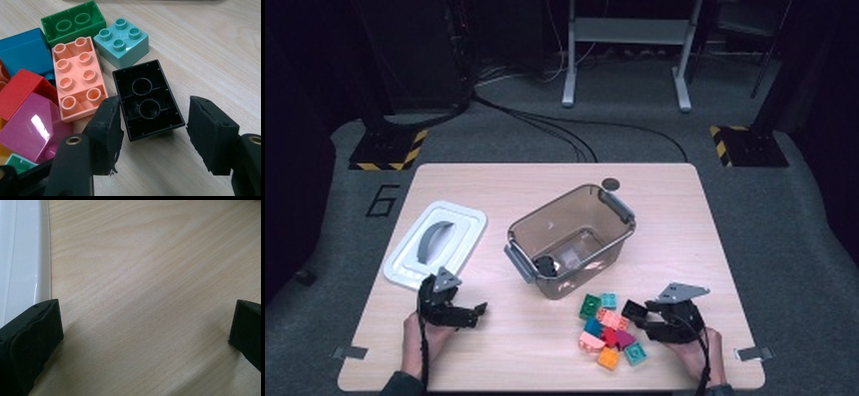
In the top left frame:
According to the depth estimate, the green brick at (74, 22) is 15.7 cm from the camera.
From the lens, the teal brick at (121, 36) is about 13.9 cm away.
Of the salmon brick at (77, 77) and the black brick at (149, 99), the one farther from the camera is the salmon brick.
